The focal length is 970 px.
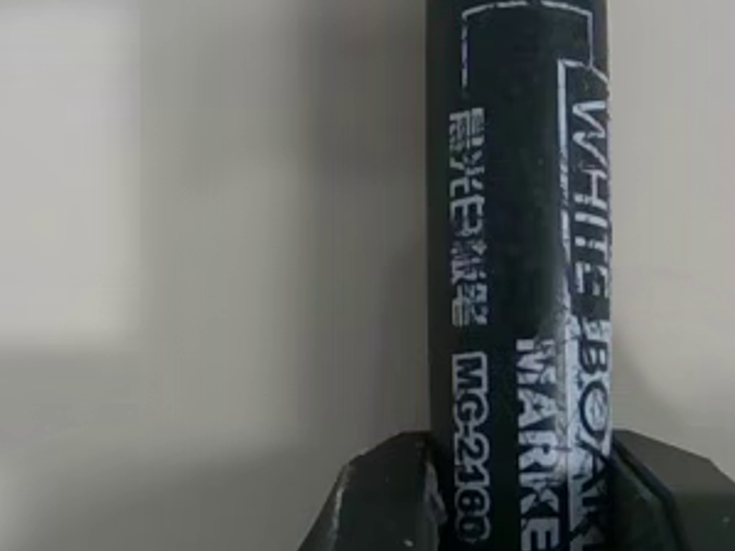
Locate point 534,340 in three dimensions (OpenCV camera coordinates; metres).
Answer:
(0.015, 0.006, 0.086)

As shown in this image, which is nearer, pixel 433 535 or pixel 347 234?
pixel 433 535

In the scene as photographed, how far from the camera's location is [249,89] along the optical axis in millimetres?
113

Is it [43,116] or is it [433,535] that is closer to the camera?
[433,535]

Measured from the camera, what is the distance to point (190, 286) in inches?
4.37

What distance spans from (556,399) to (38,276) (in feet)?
0.202

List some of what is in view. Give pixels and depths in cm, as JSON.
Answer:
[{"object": "red marker", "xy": [517, 308], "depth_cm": 8.7}]

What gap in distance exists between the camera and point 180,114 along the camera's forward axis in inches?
4.49

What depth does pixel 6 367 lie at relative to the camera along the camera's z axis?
4.43 inches

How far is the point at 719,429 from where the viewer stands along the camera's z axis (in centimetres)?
10.4

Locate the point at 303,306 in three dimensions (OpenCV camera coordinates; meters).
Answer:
(-0.007, 0.004, 0.109)

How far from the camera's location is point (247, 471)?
10.7 cm

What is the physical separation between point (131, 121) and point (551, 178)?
0.167 ft

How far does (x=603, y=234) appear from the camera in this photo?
0.090m

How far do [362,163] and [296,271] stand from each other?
1.4cm

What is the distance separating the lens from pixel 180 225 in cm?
11.2

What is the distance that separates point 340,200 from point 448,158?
2.0 centimetres
